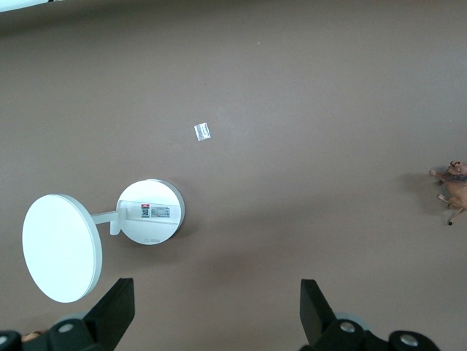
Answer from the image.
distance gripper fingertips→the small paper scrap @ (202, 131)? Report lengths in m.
~0.403 m.
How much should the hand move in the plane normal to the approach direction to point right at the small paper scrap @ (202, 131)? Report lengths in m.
Left by 0.053 m, up by 0.117 m.
